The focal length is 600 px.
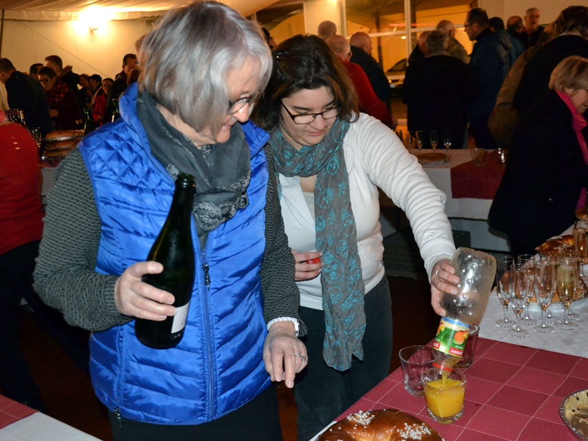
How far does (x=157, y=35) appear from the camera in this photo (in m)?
1.11

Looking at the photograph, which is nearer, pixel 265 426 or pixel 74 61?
pixel 265 426

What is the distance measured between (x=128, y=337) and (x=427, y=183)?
852 mm

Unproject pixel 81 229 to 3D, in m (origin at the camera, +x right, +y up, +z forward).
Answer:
(-0.40, -0.02, 1.14)

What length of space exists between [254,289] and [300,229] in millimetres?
526

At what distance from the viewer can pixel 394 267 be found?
14.5 ft

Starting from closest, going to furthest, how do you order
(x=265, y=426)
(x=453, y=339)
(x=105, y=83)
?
(x=453, y=339)
(x=265, y=426)
(x=105, y=83)

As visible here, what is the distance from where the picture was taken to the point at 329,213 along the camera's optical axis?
1.77m

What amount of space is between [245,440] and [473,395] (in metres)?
0.53

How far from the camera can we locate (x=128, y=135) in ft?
3.84

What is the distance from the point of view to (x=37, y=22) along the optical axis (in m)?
12.1

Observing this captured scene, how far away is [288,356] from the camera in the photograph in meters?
1.28

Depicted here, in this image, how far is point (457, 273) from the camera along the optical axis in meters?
1.31

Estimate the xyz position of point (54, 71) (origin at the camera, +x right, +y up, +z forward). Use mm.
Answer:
(-3158, 1971, 7927)

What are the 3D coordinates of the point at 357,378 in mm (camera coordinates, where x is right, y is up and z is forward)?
(208, -518, 1959)

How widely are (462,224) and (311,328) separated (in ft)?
9.50

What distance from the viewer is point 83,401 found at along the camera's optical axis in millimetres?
3058

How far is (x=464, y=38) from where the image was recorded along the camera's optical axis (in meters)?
11.6

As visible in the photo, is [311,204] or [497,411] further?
[311,204]

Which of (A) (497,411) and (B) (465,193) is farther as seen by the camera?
(B) (465,193)

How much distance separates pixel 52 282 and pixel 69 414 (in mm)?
2060

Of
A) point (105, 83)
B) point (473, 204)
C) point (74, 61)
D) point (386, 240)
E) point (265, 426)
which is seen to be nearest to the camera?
point (265, 426)

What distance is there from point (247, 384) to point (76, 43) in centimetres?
1298
